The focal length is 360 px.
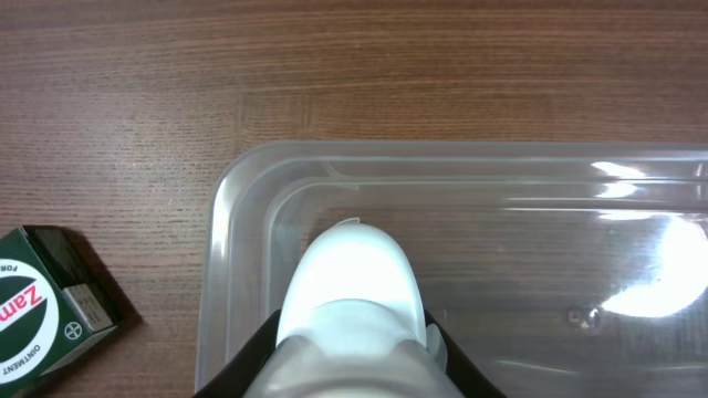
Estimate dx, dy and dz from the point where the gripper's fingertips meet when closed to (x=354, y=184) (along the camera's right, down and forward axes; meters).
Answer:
(0.000, -0.042, 0.093)

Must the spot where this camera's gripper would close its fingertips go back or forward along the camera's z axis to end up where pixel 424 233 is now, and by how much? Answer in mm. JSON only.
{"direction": "forward", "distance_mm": 92}

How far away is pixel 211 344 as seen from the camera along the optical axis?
0.601ft

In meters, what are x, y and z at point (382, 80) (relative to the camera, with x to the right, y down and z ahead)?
(0.015, -0.067, 0.202)

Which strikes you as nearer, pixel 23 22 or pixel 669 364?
pixel 669 364

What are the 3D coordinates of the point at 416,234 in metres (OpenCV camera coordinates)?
(0.031, 0.018, 0.187)

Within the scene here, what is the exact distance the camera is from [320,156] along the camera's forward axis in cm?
18.7

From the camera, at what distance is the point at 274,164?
0.606 ft

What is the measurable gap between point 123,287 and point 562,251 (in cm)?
23.4

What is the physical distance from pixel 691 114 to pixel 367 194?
187mm

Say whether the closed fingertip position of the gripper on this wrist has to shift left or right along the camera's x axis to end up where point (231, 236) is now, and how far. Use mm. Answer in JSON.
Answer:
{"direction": "left", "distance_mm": 62}

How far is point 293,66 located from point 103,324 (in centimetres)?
16.3

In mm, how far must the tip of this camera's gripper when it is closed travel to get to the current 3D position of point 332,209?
96

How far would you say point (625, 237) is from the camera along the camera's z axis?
189 mm

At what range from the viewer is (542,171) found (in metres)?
0.188

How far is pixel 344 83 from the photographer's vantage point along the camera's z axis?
0.201m

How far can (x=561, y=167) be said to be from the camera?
0.189m

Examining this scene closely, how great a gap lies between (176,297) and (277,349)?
0.141 metres

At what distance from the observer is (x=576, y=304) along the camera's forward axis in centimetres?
18.6

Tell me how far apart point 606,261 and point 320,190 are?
0.156 m

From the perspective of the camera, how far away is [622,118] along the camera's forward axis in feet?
0.652

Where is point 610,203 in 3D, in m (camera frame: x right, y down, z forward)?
(0.135, 0.002, 0.189)

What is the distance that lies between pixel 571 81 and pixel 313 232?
167 millimetres
